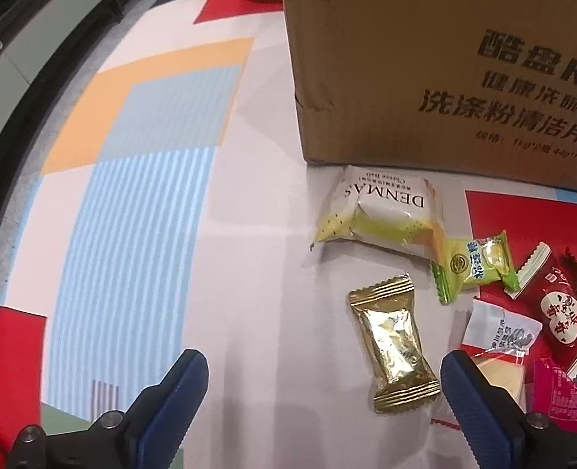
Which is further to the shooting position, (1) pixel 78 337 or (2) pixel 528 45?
(1) pixel 78 337

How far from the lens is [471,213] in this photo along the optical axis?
15.3 centimetres

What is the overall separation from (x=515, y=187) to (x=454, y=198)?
4.3 cm

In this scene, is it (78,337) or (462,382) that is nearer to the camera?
(462,382)

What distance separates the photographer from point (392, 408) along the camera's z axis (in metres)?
0.12

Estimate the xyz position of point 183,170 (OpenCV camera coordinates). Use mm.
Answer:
(-64, -39, 190)

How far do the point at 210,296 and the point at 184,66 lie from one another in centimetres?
19.9

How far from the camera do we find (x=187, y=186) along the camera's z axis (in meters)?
0.18

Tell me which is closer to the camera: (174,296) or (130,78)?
(174,296)

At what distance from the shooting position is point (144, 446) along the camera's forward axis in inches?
2.42

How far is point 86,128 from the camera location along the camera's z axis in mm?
231

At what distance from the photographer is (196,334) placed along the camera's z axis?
14.8 cm

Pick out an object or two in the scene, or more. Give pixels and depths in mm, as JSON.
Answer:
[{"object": "patterned tablecloth", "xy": [158, 233], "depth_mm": 174}, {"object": "cardboard box", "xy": [488, 42], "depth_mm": 82}, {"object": "gold wrapper", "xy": [392, 345], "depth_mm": 127}]

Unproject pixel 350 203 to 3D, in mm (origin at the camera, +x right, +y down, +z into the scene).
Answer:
(25, -13, 132)

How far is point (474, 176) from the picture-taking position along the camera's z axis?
16.1cm

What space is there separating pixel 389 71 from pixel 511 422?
120 millimetres

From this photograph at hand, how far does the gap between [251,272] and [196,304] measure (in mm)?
32

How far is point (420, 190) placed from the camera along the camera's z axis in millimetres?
132
